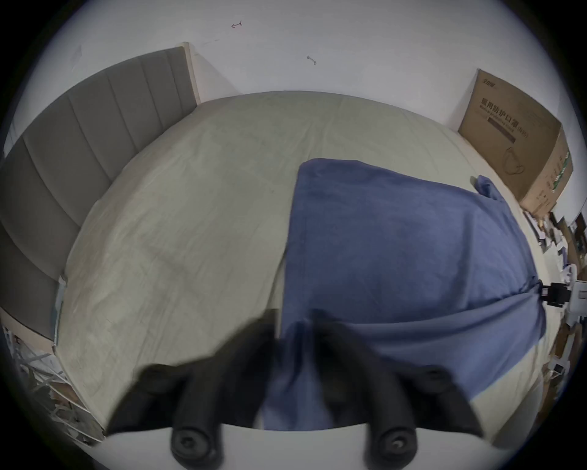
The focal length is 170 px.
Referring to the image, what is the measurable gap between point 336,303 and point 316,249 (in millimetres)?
60

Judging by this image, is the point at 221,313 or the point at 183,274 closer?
the point at 221,313

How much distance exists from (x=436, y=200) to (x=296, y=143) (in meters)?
0.28

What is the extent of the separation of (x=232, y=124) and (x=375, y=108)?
1.823ft

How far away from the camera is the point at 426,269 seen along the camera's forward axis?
0.16 meters

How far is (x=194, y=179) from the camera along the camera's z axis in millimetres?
255

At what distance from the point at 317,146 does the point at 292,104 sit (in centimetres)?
33.5

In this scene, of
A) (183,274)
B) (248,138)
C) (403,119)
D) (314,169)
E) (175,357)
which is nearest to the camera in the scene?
(175,357)

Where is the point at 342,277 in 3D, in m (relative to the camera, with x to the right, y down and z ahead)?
(0.048, 0.041, 0.164)

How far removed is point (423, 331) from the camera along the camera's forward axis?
0.405ft

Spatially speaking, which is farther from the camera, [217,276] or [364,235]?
[364,235]

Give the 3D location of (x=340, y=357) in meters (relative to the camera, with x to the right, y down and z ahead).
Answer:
(0.019, 0.050, 0.059)

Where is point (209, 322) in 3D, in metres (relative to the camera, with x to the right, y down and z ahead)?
(-0.080, 0.082, 0.139)

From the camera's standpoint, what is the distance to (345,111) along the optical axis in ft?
1.49

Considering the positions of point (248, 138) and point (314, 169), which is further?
point (248, 138)

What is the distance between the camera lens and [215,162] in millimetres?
279

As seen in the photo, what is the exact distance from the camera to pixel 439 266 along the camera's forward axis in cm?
16.4

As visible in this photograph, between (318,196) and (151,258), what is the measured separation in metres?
0.23

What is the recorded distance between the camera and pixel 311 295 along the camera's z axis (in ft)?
0.50

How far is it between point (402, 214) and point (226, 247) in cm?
23.1

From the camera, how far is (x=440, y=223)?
0.663ft

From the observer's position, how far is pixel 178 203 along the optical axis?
226 millimetres

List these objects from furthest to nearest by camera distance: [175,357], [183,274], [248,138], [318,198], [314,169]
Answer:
[248,138], [314,169], [318,198], [183,274], [175,357]
